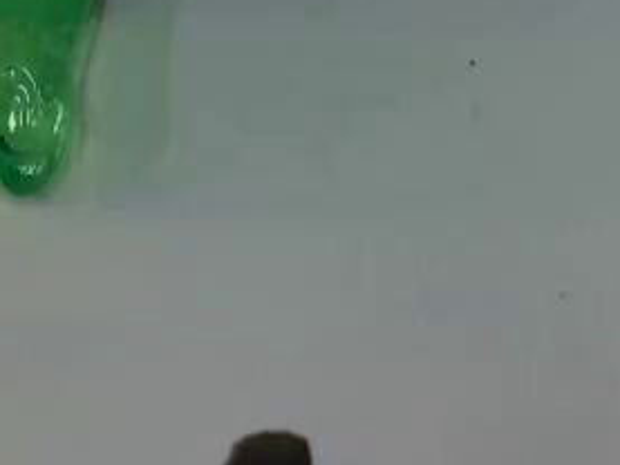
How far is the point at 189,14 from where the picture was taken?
0.550 metres

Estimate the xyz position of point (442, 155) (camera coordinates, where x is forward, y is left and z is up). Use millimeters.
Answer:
(498, -48, 28)

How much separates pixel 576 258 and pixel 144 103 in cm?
17.5

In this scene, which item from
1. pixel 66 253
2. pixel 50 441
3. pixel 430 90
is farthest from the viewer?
pixel 430 90

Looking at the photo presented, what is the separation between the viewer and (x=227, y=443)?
17.17 inches

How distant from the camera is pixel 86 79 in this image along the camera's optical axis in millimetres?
533

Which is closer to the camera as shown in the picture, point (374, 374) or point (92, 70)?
point (374, 374)

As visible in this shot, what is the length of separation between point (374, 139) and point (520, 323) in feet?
0.310

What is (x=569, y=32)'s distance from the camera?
530 millimetres

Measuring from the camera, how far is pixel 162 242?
0.484 m

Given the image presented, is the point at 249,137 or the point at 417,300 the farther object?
the point at 249,137

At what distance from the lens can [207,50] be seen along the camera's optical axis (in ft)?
1.764

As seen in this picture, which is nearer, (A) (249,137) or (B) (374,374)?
(B) (374,374)

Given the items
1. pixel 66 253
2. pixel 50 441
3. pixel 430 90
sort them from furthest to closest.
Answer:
pixel 430 90 > pixel 66 253 > pixel 50 441

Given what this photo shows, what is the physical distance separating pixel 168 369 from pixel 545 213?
141 millimetres

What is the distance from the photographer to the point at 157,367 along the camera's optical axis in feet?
1.490

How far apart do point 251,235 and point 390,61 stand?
9.6 centimetres

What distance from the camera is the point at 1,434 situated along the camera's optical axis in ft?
1.458

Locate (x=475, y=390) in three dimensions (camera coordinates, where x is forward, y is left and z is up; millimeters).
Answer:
(440, -53, -51)

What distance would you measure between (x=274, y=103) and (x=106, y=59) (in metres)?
0.072

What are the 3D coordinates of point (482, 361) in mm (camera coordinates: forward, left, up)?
(446, -56, -42)

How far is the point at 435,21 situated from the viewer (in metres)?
0.539

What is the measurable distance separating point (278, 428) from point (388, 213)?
91 mm
